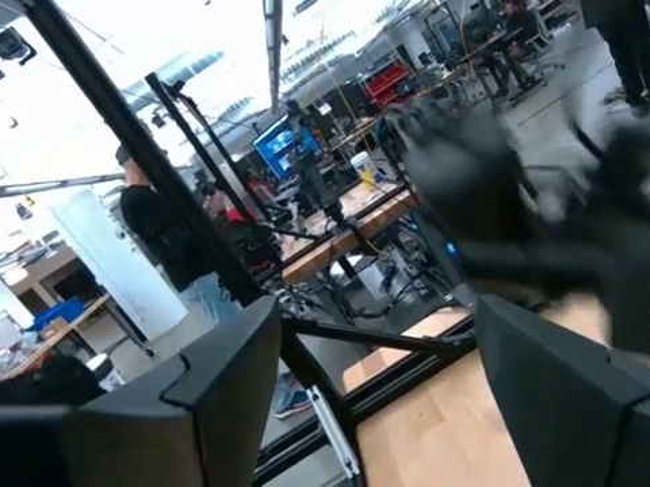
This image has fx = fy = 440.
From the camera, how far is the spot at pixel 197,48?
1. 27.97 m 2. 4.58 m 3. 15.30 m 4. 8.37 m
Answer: 2
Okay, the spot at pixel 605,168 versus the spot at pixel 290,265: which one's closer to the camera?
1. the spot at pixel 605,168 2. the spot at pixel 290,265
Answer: 1
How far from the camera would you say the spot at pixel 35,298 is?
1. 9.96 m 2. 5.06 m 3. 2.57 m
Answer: 2
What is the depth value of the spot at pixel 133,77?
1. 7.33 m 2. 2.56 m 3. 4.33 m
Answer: 3
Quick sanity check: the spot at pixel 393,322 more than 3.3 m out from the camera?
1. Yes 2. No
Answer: 2
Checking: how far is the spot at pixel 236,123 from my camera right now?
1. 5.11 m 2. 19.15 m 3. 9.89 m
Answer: 1
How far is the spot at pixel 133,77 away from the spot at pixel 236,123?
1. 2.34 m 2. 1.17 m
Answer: 2
